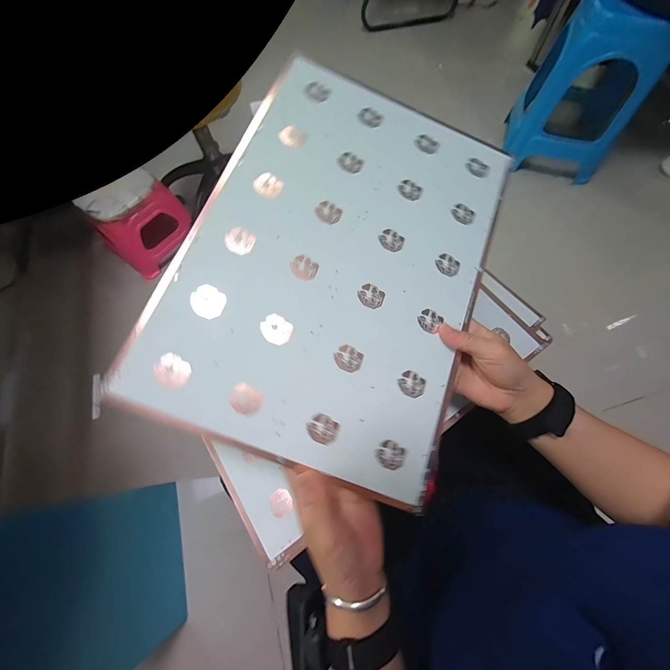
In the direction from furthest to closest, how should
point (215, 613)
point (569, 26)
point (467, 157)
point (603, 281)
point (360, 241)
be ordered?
point (603, 281), point (569, 26), point (215, 613), point (467, 157), point (360, 241)

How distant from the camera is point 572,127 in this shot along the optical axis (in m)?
1.273

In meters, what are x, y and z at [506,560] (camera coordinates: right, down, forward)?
(0.170, 0.225, 0.297)

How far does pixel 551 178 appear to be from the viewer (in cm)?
119.7

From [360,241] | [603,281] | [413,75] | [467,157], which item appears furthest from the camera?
[413,75]

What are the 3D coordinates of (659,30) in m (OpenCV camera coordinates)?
(0.873, -0.819, 0.801)

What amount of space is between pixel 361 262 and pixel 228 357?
16.3cm

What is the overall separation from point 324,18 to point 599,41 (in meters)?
1.208

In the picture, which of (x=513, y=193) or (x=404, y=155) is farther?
(x=513, y=193)

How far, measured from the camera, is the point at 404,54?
1621mm

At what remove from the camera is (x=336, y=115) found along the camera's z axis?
339mm

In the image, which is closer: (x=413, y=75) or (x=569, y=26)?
(x=569, y=26)

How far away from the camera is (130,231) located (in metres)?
0.888

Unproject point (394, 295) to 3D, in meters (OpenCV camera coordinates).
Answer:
(0.062, -0.041, 0.311)

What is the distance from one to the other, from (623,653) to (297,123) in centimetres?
49.2

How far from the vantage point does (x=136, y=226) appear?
891mm

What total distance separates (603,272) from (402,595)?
1768 millimetres

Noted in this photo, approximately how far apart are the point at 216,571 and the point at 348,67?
2204 millimetres

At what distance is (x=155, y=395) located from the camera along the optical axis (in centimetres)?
24.4

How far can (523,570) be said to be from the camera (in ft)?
0.866

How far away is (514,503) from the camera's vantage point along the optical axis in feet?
1.221

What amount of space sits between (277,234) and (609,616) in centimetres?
37.7
